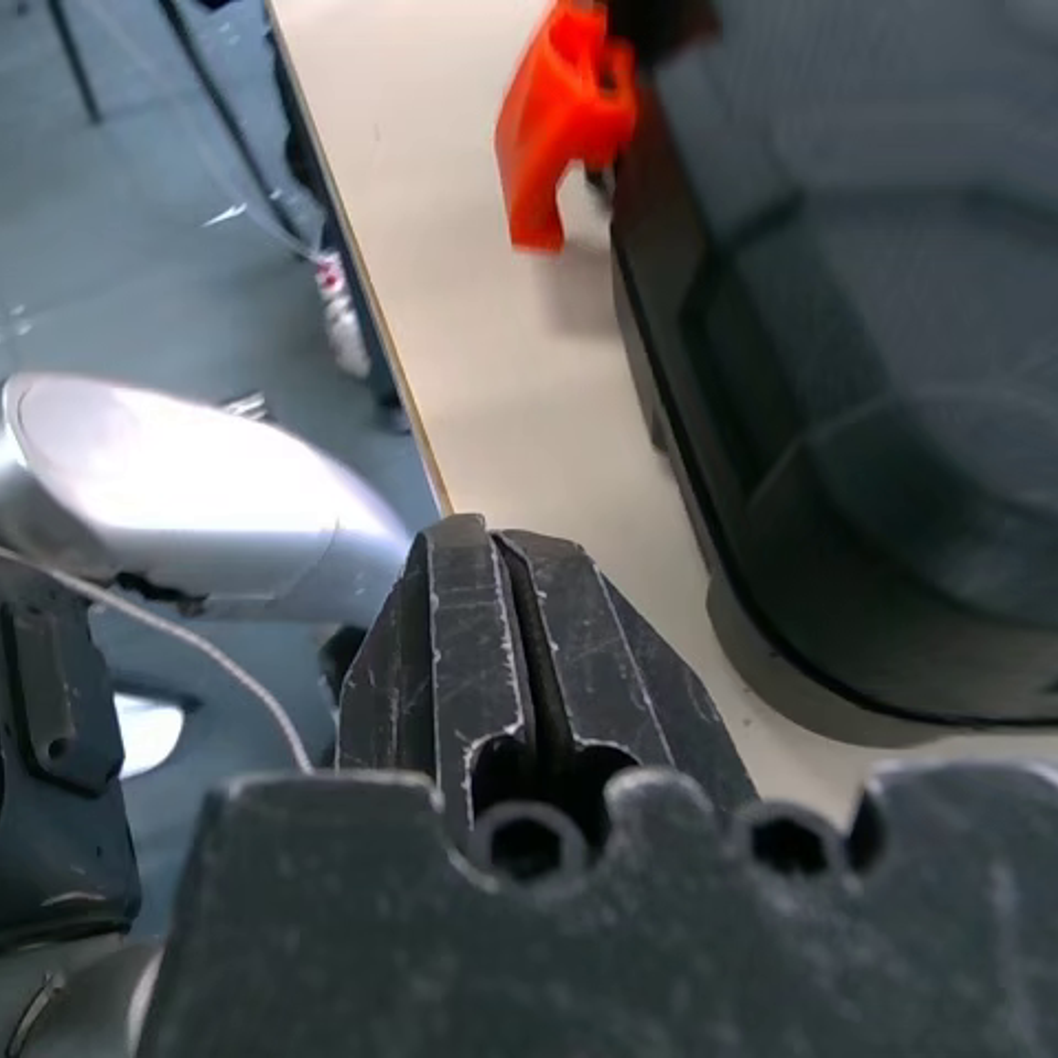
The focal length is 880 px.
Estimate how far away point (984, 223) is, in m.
0.118
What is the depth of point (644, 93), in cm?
15.3
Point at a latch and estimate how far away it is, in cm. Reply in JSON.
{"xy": [556, 122], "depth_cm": 15.9}
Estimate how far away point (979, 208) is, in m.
0.120
